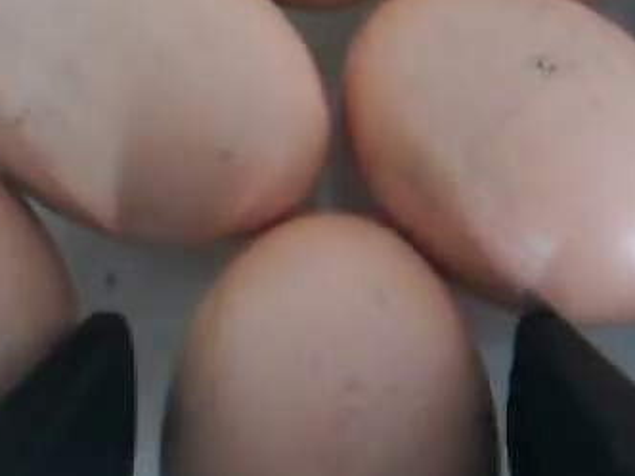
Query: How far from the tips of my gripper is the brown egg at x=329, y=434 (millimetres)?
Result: 24 mm
